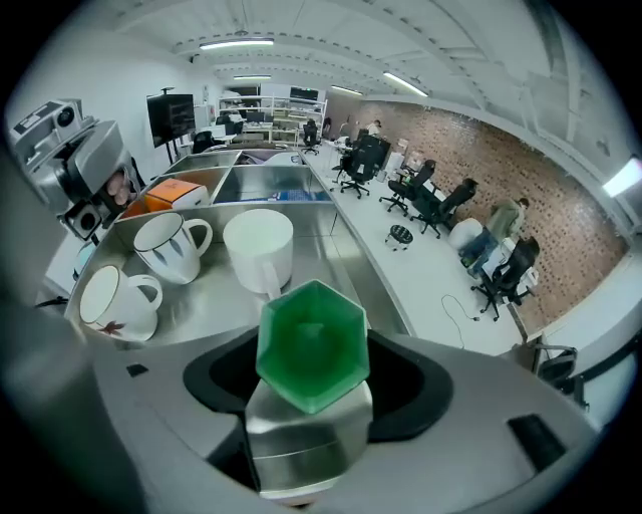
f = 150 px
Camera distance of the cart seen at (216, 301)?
about 19.8 cm
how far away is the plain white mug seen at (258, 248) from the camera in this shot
about 16.0 cm
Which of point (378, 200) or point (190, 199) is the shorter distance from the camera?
point (190, 199)
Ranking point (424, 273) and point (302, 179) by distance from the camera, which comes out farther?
point (424, 273)
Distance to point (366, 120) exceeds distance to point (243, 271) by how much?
about 399.2 cm
